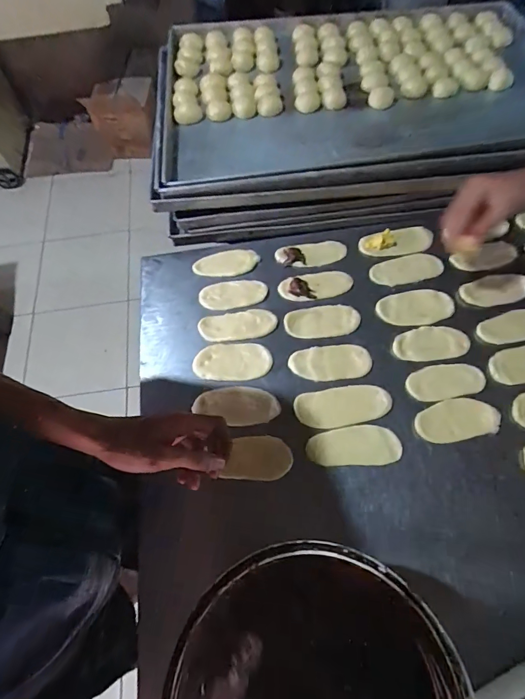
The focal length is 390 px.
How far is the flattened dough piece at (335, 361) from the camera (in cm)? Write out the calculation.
Opposite edges: (287, 367), (372, 359)
Physical span ≈ 12.7 cm
Span in pixels = √((372 - 287)² + (367 - 359)²) = 85 px
Distance = focal length × physical span / span in pixels = 390 × 12.7 / 85 = 58.3 cm
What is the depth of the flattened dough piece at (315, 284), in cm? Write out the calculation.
Opposite edges: (277, 291), (353, 281)
Physical span ≈ 12.6 cm
Span in pixels = √((353 - 277)² + (291 - 281)²) = 77 px
Distance = focal length × physical span / span in pixels = 390 × 12.6 / 77 = 63.8 cm
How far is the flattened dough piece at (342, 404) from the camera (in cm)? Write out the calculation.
Opposite edges: (295, 415), (391, 397)
Physical span ≈ 14.0 cm
Span in pixels = √((391 - 295)² + (415 - 397)²) = 98 px
Distance = focal length × physical span / span in pixels = 390 × 14.0 / 98 = 55.7 cm
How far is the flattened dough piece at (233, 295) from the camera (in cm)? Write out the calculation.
Opposite edges: (198, 298), (268, 291)
Physical span ≈ 11.6 cm
Span in pixels = √((268 - 198)² + (298 - 291)²) = 70 px
Distance = focal length × physical span / span in pixels = 390 × 11.6 / 70 = 64.6 cm
